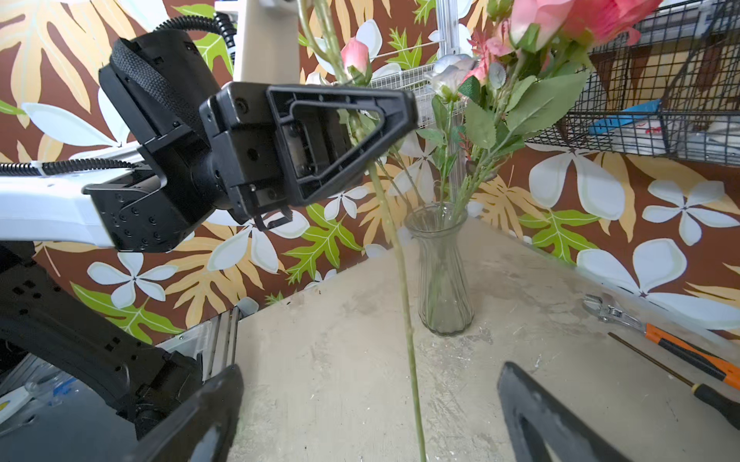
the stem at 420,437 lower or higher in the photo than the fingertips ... lower
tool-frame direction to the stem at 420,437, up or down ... down
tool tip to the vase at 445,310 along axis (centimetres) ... 28.9
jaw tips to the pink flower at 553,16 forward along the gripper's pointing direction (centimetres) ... 19.3
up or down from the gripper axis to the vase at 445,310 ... down
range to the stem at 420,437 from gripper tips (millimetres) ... 333
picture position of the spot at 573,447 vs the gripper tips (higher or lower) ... lower
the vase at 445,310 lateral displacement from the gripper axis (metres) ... right by 0.133
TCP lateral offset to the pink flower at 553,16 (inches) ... right by 5.7
